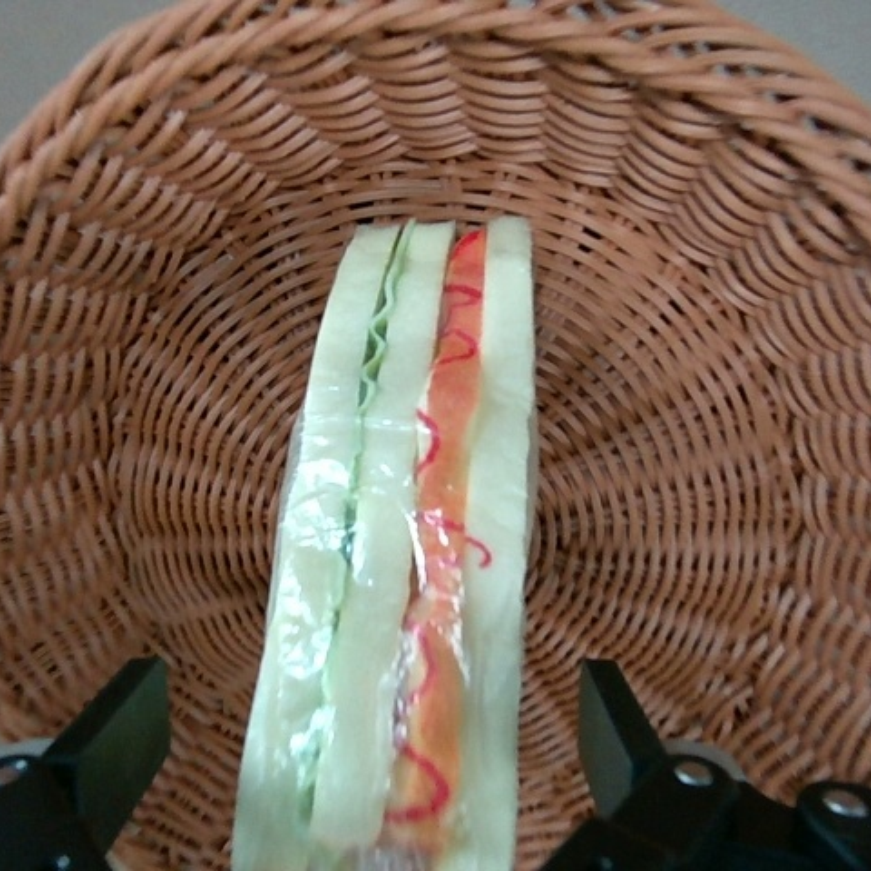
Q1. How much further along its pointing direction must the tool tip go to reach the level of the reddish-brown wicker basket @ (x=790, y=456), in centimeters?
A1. 4.9

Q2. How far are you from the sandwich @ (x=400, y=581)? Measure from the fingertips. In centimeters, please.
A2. 4.1

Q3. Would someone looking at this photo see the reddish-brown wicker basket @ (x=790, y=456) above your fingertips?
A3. yes

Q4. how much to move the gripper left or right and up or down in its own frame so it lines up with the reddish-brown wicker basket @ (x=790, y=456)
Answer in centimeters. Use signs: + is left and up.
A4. -11.8, 4.1

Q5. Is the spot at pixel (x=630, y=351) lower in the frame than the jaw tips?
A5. no

